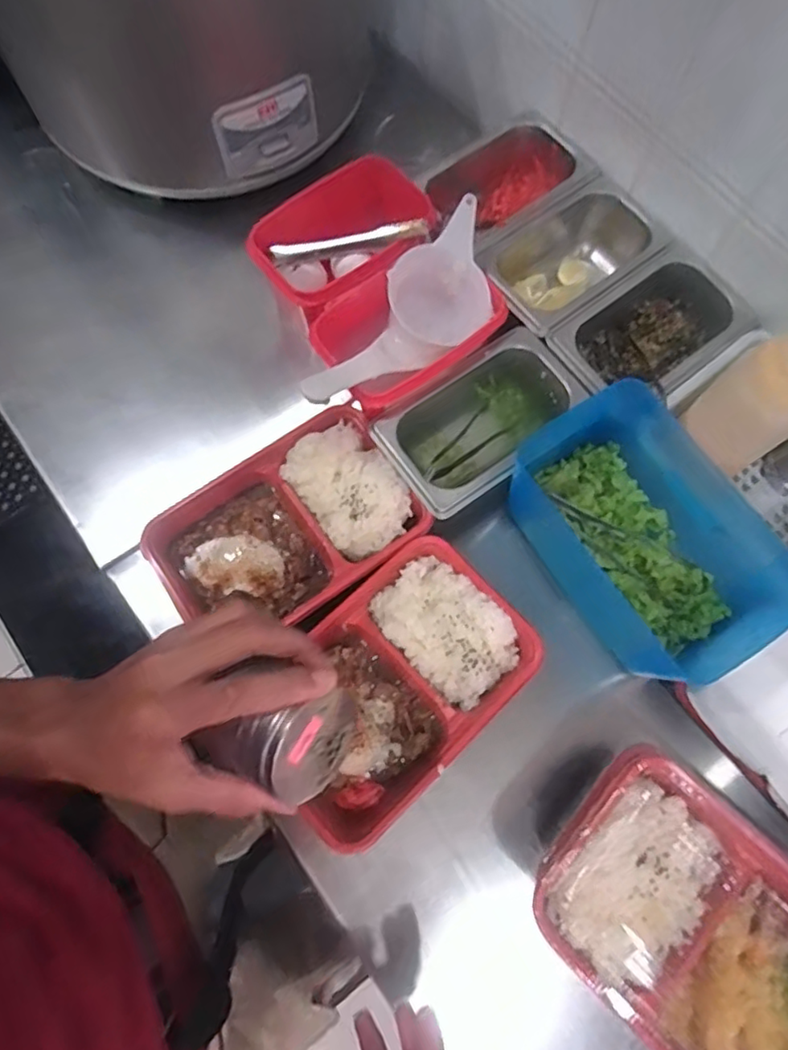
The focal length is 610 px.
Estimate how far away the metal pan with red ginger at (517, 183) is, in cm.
61.2
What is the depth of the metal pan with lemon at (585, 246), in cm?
59.6
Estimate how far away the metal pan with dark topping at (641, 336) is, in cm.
57.4
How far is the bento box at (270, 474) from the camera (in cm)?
52.6
